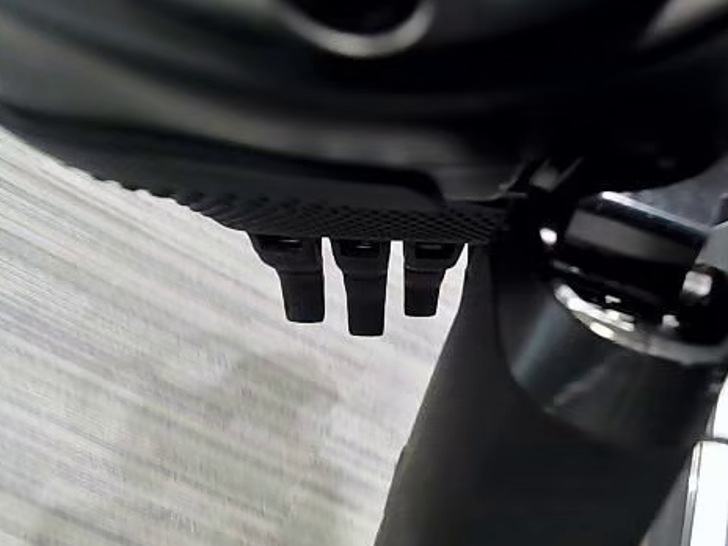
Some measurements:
Range to the point at column 526, row 378? About 6.2 cm
Looking at this photo, what's the depth of the point at column 168, row 287? About 60.2 cm
How far is the point at column 7, row 328 from where the picture was taken? About 55.5 cm
Order the point at column 129, row 491 and the point at column 655, row 187 by distance to the camera: which is closest? The point at column 655, row 187
Depth estimate for the point at column 211, row 462, please. About 53.5 cm
